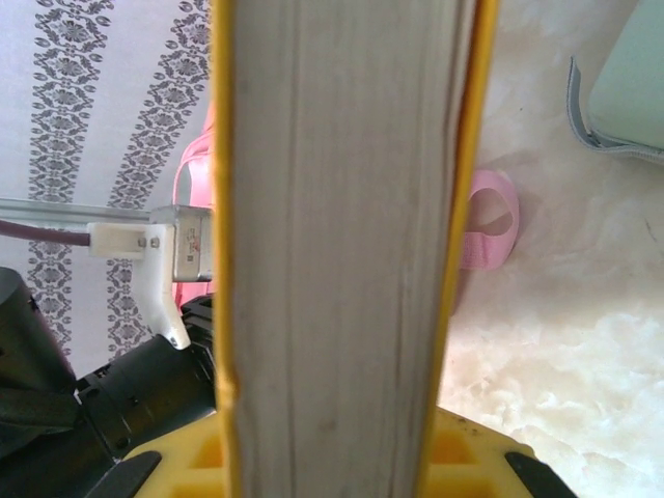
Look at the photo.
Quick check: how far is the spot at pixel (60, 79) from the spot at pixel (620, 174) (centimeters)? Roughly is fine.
Just about 63 centimeters.
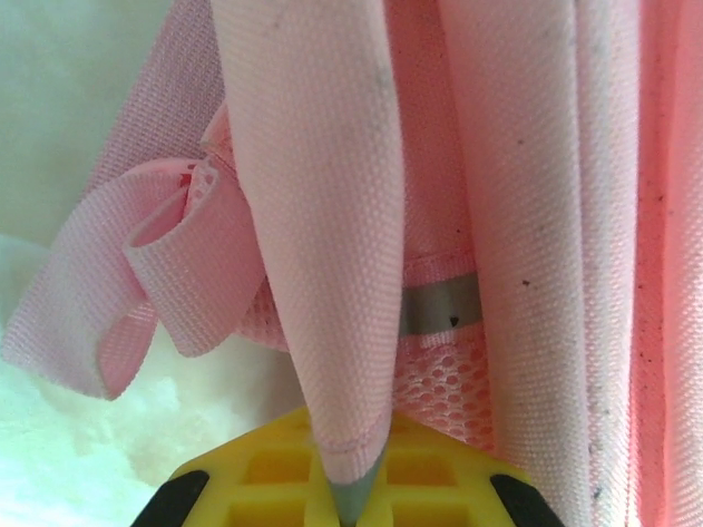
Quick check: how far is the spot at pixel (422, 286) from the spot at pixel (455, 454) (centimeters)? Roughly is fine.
Just about 3 centimeters.
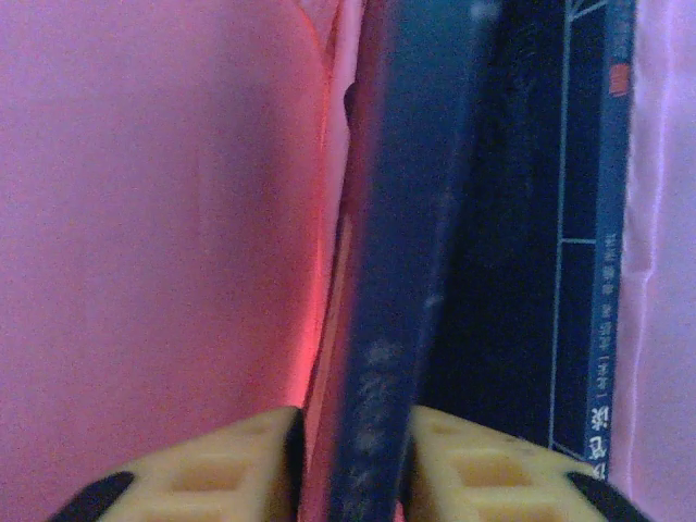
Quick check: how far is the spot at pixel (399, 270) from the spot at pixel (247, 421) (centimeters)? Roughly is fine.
Just about 5 centimeters.
